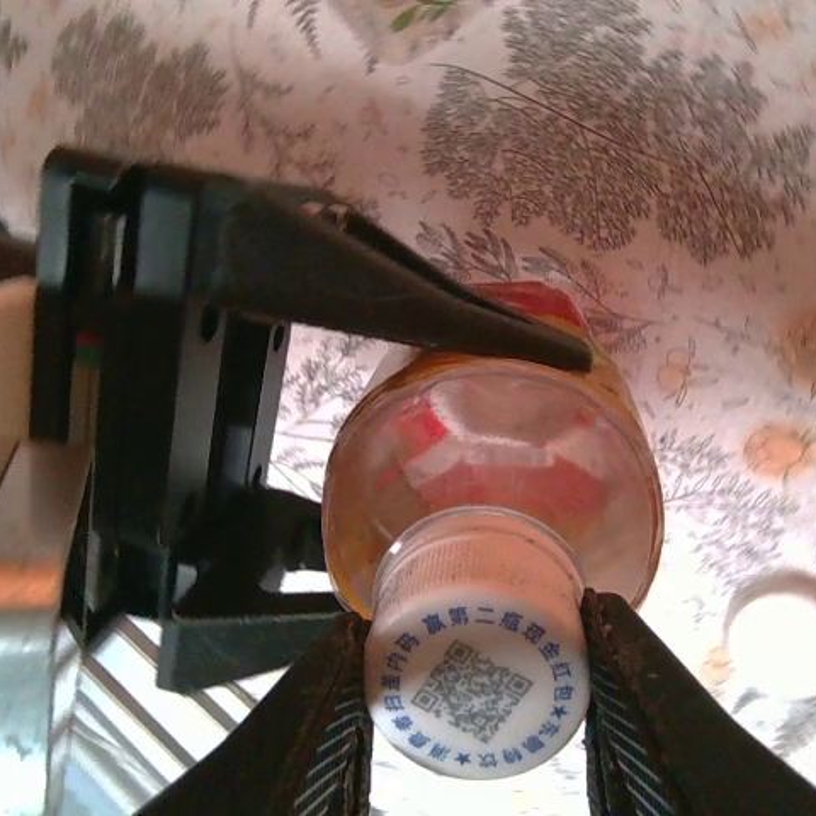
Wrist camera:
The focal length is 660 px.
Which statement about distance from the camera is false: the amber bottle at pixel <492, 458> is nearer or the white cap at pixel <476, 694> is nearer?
The amber bottle is nearer

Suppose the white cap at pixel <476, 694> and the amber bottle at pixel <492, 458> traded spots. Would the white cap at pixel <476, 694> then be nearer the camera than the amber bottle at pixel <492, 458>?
No

